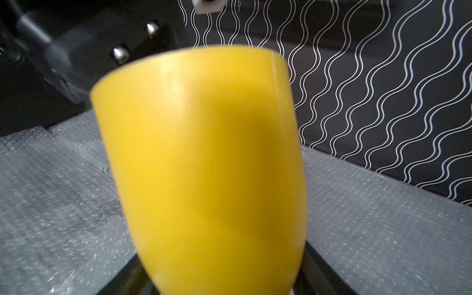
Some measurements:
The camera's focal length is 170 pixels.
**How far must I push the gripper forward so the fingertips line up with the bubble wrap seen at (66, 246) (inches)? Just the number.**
3.4

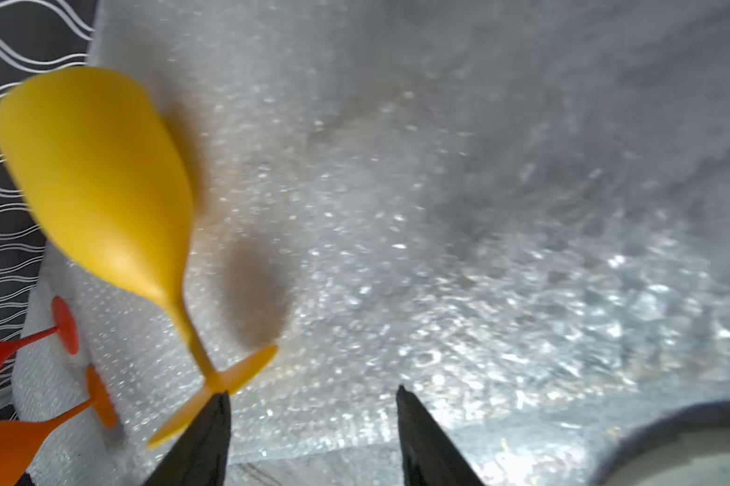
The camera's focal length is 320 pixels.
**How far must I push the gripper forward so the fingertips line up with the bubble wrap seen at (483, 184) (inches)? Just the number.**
2.1

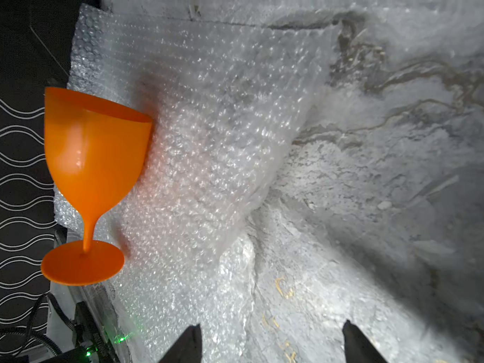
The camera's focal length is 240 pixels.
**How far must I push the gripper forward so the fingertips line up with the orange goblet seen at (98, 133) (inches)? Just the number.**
5.3

